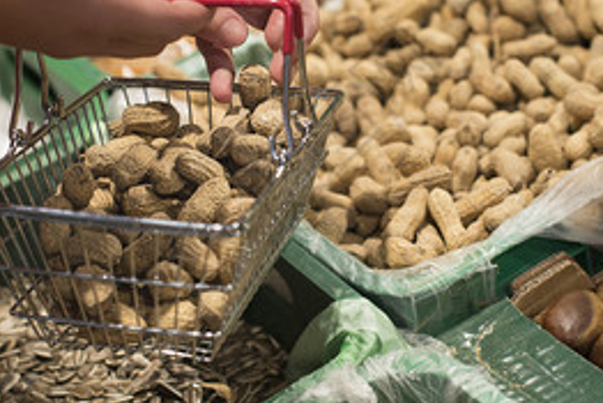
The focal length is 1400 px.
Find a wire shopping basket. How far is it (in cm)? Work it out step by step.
Location: (148, 217)
Endpoints: (10, 286), (337, 93)
Apparent size = √((337 − 10)² + (286 − 93)²) = 380 px
Actual size ≈ 16.3 cm
Depth = focal length × actual size / apparent size = 1400 × 16.3 / 380 = 60.1 cm
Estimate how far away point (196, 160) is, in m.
0.604
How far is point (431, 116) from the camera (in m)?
0.847
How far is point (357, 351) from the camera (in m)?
0.651
